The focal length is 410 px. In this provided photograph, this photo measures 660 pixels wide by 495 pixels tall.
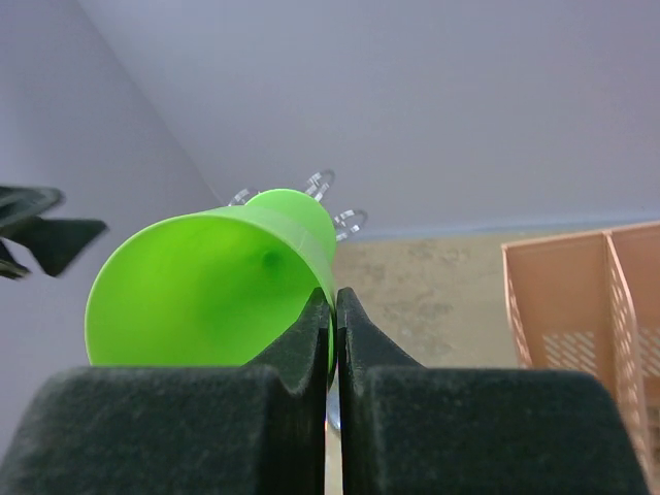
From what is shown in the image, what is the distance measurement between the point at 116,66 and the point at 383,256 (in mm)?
714

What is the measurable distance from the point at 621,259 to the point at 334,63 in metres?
0.545

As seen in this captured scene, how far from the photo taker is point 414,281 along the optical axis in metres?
0.772

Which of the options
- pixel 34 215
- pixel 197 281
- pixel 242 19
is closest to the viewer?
pixel 197 281

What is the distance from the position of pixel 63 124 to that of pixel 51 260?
0.512m

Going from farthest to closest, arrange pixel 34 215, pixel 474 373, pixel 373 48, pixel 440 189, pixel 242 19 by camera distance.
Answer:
pixel 440 189 > pixel 242 19 > pixel 373 48 > pixel 34 215 > pixel 474 373

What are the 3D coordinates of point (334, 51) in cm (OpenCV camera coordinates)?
(-0.4, -34.0, 67.8)

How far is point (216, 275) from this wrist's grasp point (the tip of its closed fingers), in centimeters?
5.9

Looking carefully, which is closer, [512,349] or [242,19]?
[512,349]

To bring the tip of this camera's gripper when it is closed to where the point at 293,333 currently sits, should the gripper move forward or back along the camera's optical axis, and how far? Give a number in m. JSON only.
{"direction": "back", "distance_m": 0.050}

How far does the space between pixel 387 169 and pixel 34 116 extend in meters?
0.675

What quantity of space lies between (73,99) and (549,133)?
2.919ft

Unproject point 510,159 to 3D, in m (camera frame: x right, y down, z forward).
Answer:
(0.299, -0.161, 0.693)

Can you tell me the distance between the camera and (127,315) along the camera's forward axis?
0.139 meters

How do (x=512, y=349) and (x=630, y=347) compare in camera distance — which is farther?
(x=512, y=349)

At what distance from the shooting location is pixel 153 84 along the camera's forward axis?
2.915 ft

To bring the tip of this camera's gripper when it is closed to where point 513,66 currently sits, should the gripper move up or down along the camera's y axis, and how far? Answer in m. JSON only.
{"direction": "up", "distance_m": 0.289}

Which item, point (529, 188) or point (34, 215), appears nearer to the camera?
point (34, 215)

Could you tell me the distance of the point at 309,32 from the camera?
2.203 ft

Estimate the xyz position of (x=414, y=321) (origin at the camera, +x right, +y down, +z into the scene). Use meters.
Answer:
(0.133, 0.118, 0.701)

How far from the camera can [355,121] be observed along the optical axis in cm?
76.0

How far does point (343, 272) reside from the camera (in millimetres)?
884

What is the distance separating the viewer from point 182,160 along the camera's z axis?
100.5 cm

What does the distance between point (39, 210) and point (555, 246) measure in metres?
0.448

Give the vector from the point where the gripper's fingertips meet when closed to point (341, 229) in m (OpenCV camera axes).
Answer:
(0.013, -0.073, 0.837)

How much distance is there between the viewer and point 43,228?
1.360 feet

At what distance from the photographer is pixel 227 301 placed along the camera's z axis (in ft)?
0.600
